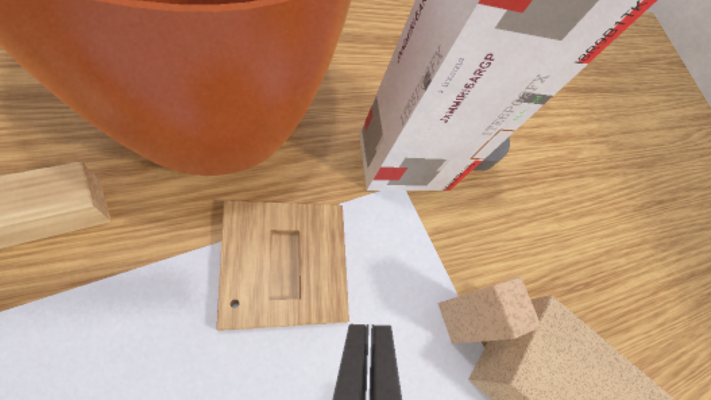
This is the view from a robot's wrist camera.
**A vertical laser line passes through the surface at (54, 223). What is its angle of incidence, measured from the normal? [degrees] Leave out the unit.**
90

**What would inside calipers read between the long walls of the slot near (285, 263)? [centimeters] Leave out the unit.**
2.0

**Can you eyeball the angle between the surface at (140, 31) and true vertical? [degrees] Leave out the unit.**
1

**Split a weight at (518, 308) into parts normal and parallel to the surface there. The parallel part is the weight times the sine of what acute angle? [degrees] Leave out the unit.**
0

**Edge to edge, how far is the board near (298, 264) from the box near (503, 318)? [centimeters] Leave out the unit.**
7.4

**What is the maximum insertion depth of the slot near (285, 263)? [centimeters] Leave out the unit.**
0.9

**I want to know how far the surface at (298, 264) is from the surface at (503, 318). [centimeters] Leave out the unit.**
14.1

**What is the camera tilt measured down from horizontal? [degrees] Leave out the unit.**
62

